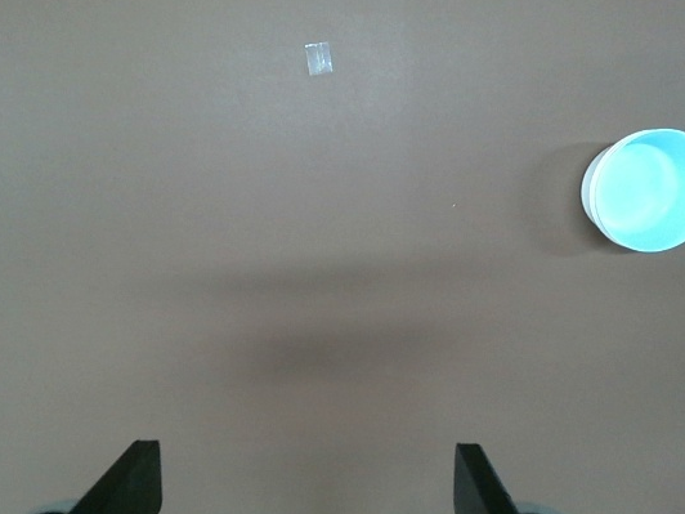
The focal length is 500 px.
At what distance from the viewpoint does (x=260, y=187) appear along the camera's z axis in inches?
21.23

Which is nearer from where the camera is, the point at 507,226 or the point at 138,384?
the point at 507,226

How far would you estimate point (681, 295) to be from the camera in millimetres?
566

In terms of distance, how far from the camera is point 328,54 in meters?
0.51

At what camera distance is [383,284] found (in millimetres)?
561

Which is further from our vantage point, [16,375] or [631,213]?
[16,375]

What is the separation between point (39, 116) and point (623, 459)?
781 mm

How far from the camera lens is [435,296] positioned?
56.5 cm

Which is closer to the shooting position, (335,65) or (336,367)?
(335,65)

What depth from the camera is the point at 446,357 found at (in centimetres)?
58.0

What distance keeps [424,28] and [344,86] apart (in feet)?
0.32

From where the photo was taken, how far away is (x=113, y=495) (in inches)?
4.66

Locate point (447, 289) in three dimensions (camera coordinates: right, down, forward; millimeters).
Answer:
(118, 37, 563)

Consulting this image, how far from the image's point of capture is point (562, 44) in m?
0.51

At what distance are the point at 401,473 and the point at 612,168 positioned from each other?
429 millimetres

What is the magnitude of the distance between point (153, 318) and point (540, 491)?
51.6 centimetres

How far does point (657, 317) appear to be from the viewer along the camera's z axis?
57.1 cm

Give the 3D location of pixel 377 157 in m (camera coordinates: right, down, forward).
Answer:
(0.038, -0.105, 0.534)

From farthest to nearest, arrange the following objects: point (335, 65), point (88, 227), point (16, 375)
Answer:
point (16, 375) → point (88, 227) → point (335, 65)

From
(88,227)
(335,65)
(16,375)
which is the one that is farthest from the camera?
(16,375)

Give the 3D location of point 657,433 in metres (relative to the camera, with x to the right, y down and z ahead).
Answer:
(0.383, 0.215, 0.600)

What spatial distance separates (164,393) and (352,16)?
0.47 m

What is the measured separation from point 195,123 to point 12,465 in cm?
48.0
